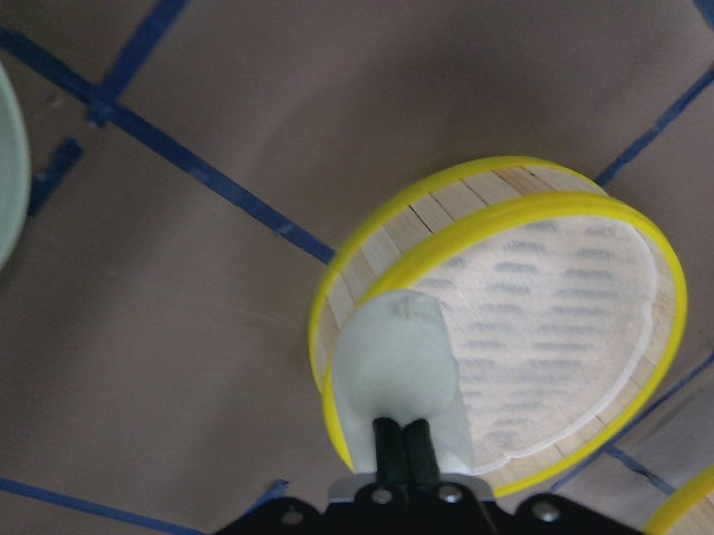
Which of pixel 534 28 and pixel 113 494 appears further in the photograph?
pixel 113 494

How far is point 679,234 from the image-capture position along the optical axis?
352 millimetres

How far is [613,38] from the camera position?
0.27m

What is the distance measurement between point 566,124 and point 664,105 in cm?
6.3

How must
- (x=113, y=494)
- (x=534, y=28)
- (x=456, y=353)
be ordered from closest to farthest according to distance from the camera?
(x=534, y=28)
(x=456, y=353)
(x=113, y=494)

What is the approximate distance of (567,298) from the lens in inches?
11.74

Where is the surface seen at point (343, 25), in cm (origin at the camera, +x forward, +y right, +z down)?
(22.9, -0.8, -10.8)

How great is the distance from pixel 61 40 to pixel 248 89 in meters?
0.07

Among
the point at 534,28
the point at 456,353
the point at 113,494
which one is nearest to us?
the point at 534,28

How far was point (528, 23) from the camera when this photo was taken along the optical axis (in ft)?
0.82

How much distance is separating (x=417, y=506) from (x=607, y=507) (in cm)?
50.8

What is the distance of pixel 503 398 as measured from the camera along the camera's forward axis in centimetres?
32.7

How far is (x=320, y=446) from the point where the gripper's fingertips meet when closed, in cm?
22.2

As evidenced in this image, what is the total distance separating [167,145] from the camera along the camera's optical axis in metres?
0.24

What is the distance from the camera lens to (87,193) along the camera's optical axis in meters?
0.24

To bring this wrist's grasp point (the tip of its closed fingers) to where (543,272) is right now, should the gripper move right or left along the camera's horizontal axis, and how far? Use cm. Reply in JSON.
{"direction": "right", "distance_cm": 8.8}

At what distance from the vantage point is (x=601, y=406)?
1.102 feet

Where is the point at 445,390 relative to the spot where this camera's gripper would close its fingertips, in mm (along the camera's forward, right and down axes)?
(2, 15, -19)

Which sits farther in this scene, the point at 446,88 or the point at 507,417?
the point at 507,417

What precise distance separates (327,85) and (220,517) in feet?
1.04

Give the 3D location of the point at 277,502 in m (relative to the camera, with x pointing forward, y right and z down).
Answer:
(0.108, -0.018, 0.049)

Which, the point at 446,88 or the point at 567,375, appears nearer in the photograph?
the point at 446,88

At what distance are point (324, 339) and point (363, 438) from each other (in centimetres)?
13.0

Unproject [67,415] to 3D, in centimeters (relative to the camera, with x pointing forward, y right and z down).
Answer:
(30.0, -17.2, 8.7)

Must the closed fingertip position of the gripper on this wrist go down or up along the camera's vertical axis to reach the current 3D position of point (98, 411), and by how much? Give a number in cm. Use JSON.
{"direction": "down", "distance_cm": 2.7}

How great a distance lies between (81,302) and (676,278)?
320mm

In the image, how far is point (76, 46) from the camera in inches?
8.21
